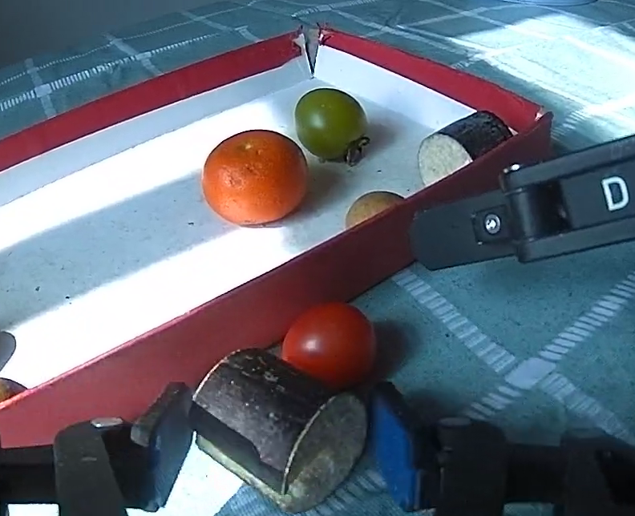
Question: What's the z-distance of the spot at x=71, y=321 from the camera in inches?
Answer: 8.4 in

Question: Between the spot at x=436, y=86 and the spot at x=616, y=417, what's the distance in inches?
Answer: 8.1 in

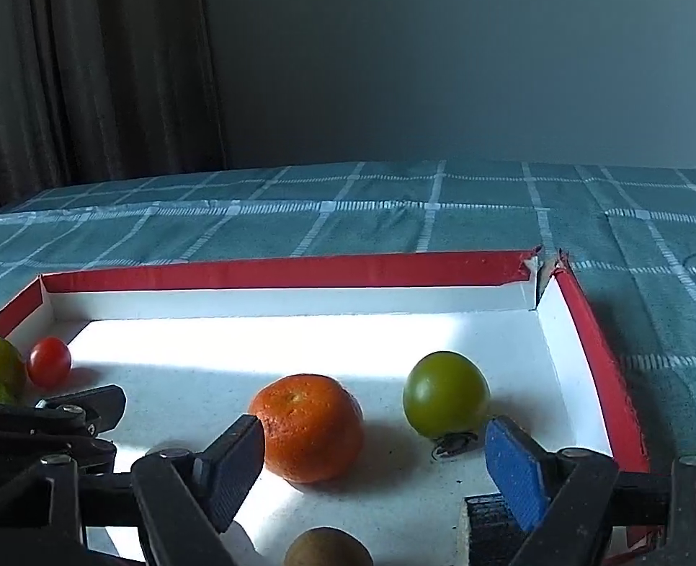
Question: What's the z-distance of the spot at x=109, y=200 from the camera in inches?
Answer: 23.1 in

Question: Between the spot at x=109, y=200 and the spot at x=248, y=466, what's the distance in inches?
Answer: 21.9 in

